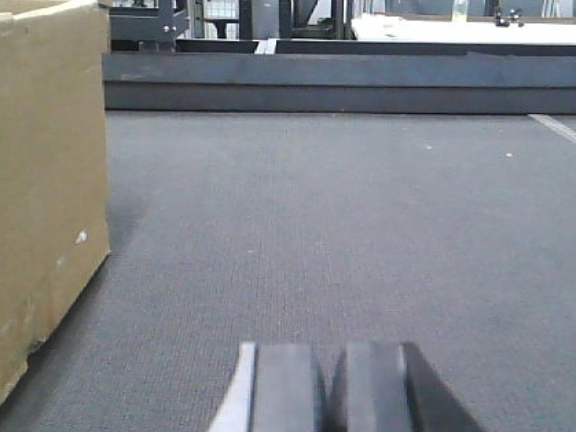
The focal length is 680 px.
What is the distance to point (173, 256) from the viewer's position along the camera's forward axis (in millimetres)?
538

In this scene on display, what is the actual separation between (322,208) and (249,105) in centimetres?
38.0

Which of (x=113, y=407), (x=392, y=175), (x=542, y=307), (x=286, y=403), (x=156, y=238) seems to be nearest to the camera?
(x=286, y=403)

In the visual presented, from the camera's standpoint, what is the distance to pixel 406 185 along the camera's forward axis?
0.693m

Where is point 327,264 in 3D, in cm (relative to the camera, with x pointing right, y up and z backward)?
(3.1, -3.8, -52.3)

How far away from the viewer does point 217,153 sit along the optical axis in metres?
0.798

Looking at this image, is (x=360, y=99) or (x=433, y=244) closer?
(x=433, y=244)

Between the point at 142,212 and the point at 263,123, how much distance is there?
0.328 metres

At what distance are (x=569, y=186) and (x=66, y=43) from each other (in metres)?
0.506

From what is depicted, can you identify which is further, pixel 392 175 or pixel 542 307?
pixel 392 175

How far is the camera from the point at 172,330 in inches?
17.18

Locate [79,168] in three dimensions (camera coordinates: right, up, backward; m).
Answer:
(-0.135, 0.031, -0.450)

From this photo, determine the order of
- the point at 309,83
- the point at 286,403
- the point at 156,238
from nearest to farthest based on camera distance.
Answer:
the point at 286,403 < the point at 156,238 < the point at 309,83

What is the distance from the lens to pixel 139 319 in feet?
1.474

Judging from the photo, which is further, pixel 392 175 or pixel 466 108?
pixel 466 108

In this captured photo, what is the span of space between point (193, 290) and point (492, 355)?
0.680ft

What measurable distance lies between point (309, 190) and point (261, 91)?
1.065 feet

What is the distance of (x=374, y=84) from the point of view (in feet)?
3.140

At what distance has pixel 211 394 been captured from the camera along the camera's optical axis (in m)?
0.374

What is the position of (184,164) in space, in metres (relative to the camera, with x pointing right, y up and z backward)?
(-0.113, 0.057, -0.756)

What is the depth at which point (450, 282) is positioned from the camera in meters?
0.496

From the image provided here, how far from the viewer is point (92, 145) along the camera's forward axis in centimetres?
47.7
